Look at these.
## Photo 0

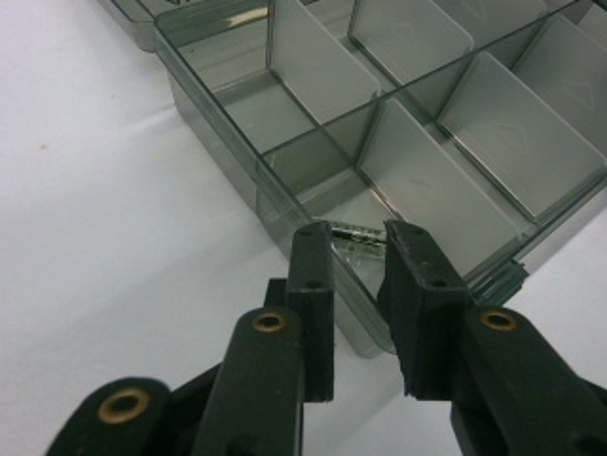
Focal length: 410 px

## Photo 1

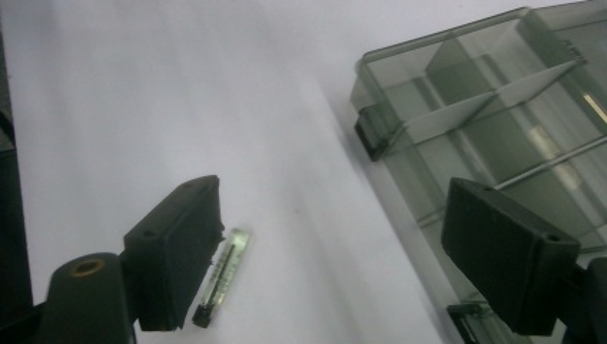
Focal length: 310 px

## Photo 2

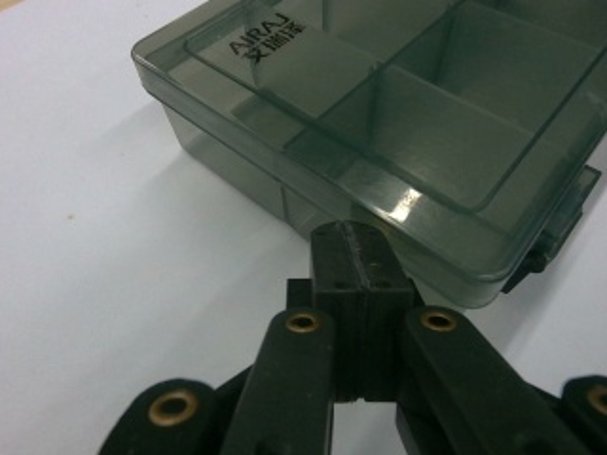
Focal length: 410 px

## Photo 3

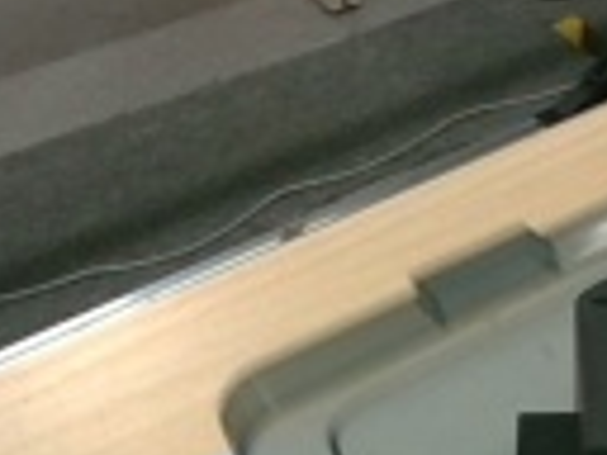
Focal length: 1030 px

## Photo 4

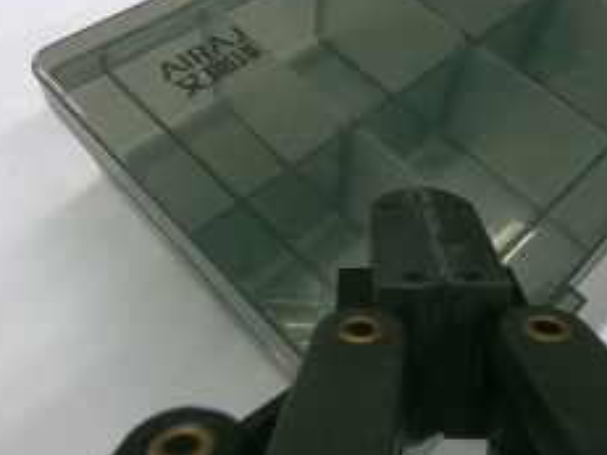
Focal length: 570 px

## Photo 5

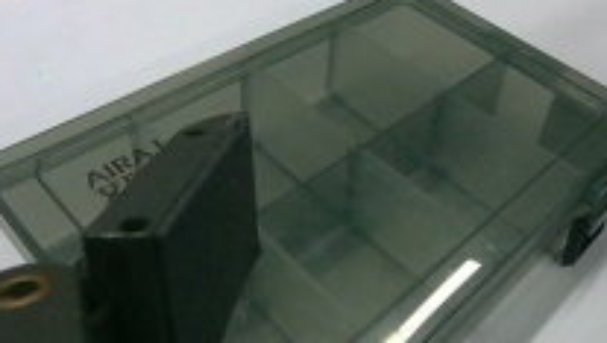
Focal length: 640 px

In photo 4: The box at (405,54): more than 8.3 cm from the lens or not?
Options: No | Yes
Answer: Yes
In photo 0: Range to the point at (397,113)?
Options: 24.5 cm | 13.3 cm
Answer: 13.3 cm
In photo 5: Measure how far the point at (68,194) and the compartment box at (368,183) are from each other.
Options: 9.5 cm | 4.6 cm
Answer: 9.5 cm
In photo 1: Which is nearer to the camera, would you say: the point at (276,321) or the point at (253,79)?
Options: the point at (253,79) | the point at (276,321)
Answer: the point at (276,321)
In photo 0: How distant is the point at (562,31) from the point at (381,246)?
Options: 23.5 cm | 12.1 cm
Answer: 12.1 cm
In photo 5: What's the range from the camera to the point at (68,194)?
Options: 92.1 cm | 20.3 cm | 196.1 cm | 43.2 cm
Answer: 20.3 cm
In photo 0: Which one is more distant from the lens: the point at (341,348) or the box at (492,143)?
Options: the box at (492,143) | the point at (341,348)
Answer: the box at (492,143)
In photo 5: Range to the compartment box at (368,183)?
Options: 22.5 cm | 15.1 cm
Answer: 22.5 cm
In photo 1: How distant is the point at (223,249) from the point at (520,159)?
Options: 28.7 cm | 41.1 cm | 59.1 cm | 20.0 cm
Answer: 20.0 cm
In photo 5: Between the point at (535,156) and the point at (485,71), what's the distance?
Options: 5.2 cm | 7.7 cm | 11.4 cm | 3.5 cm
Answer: 5.2 cm
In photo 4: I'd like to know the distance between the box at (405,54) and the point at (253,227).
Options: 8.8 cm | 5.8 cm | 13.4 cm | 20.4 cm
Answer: 8.8 cm
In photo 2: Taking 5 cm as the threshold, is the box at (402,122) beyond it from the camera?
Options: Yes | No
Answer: Yes
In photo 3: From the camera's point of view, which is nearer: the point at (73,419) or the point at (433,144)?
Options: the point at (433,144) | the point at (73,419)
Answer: the point at (73,419)
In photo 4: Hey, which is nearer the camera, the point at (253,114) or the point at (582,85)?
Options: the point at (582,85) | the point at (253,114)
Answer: the point at (253,114)
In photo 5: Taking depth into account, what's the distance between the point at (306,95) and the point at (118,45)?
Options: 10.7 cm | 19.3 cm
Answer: 10.7 cm
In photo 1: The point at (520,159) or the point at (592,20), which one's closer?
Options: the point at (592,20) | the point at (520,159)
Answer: the point at (520,159)
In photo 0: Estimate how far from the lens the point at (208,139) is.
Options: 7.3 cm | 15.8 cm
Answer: 15.8 cm
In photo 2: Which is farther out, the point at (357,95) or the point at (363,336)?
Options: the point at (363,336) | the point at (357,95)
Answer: the point at (357,95)
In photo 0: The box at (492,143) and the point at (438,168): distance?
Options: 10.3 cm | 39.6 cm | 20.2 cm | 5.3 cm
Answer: 5.3 cm
